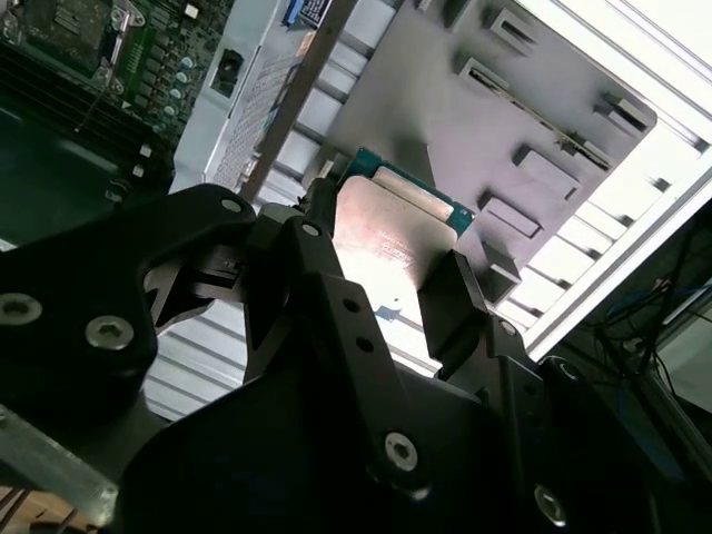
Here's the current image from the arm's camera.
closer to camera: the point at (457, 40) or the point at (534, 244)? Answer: Closer: the point at (457, 40)
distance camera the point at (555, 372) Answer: Approximately 110 millimetres.
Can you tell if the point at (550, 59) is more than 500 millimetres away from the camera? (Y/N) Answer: N
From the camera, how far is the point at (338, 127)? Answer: 366 millimetres or so.
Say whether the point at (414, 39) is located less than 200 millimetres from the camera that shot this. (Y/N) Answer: N
